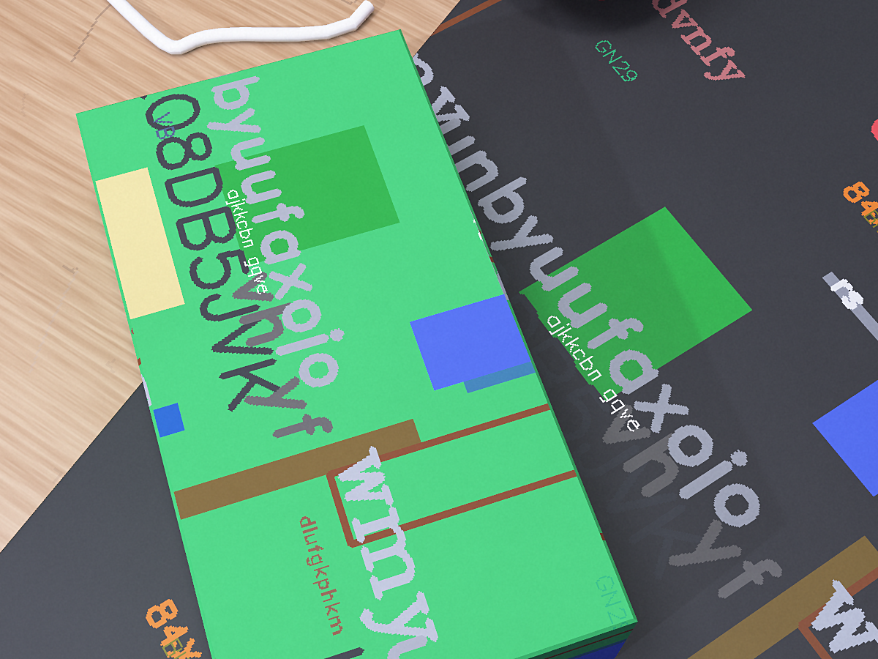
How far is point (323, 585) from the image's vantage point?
278 millimetres

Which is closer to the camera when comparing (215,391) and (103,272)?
(215,391)

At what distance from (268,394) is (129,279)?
4.7cm

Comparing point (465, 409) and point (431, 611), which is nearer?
point (431, 611)

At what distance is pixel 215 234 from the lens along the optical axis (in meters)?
0.317

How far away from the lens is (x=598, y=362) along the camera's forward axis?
0.347 metres

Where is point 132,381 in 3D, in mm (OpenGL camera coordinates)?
(-83, -14, -344)

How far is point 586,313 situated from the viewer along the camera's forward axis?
1.160 ft

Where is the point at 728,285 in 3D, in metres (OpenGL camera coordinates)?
(0.081, 0.012, -0.358)

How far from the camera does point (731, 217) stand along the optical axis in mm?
368

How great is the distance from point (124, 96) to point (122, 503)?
129 mm

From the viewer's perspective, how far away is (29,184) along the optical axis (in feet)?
1.217

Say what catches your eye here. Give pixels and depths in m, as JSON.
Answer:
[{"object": "box", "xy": [342, 374], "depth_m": 0.301}]

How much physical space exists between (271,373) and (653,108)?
0.154m

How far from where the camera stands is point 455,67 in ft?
1.282

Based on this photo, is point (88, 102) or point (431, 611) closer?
point (431, 611)

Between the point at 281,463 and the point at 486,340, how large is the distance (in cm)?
5.7

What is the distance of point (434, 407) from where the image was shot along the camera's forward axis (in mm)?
297
